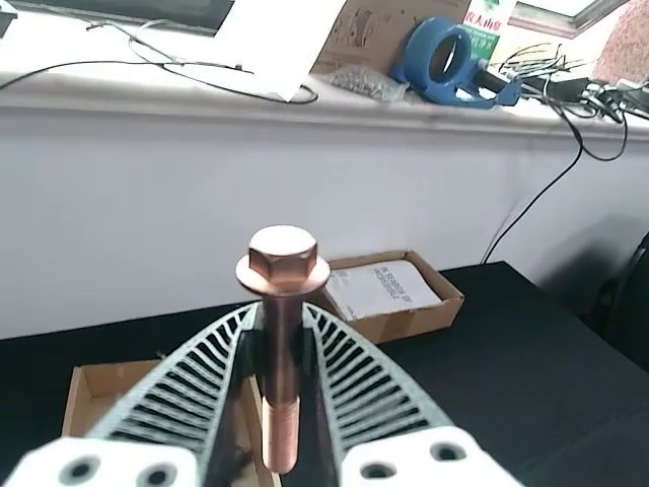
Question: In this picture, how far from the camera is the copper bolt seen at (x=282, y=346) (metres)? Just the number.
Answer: 0.118

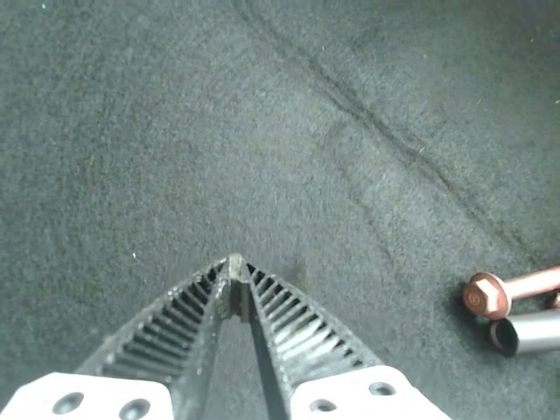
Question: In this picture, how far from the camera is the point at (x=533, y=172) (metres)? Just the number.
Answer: 0.206

